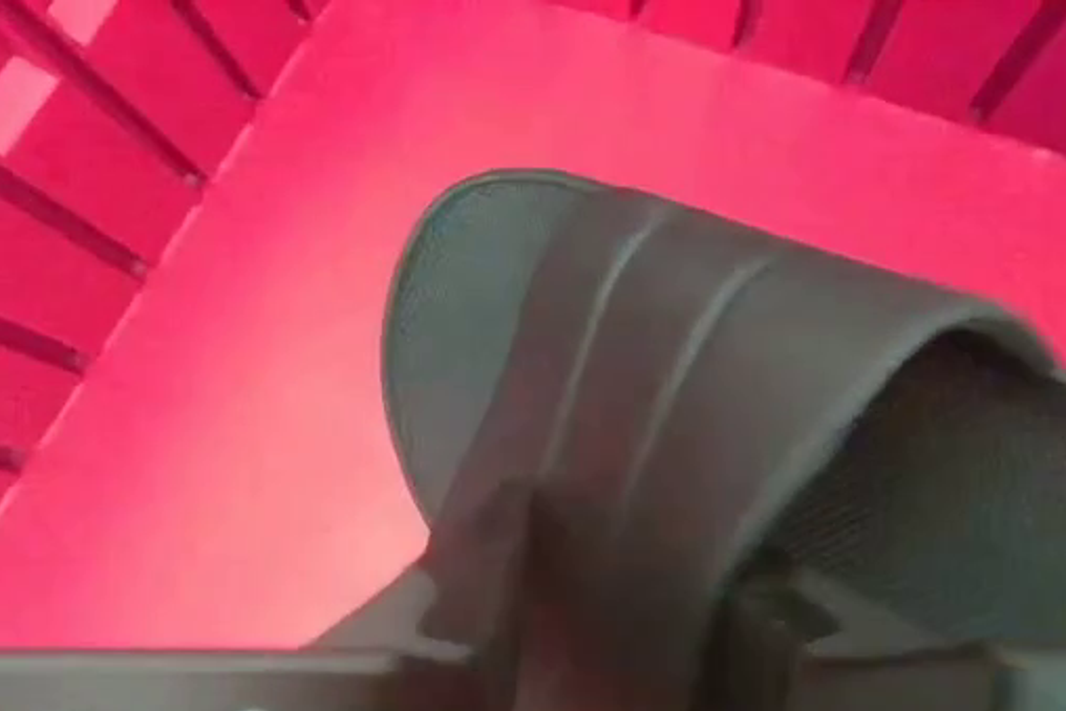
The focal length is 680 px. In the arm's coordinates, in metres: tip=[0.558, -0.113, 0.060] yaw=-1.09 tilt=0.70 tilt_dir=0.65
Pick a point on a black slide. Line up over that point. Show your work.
Black slide: pixel (555, 357)
Spot straight below the gripper: (595, 497)
Gap right in the image ≈ -0.005 m
Gap up in the image ≈ 0.018 m
Image right, in the arm's axes = (cos(yaw), sin(yaw)) = (cos(-1.09), sin(-1.09)) = (0.462, -0.887)
Image up, in the arm's axes = (-sin(yaw), cos(yaw)) = (0.887, 0.462)
Move = gap right × image right + gap up × image up = -0.005 × (0.462, -0.887) + 0.018 × (0.887, 0.462) = (0.014, 0.013) m
Target = tip + move = (0.558, -0.113) + (0.014, 0.013) = (0.572, -0.100) m
Distance to move = √(0.014² + 0.013²) = 0.019 m
Lined up to begin with (within 0.02 m)? 0.019 < 0.02, so yes
